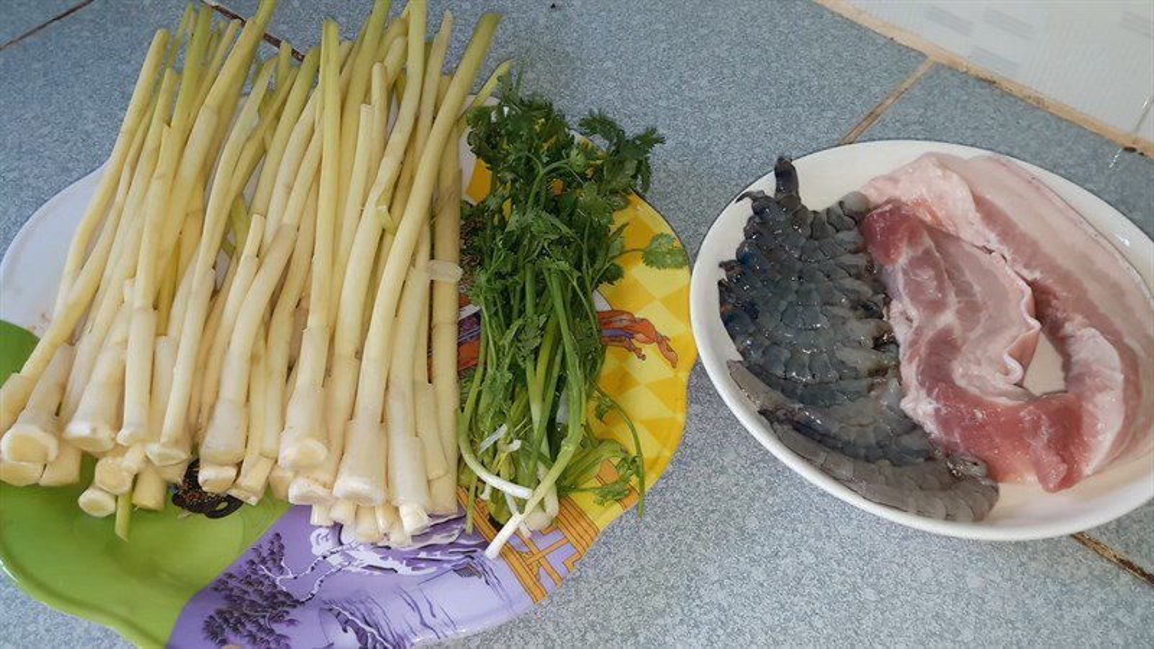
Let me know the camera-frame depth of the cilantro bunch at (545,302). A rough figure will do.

25 in

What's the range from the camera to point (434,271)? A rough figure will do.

26 in

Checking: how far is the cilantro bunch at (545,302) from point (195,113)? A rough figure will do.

8 in

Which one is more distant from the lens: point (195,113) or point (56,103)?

point (56,103)

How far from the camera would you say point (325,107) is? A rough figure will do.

26 in

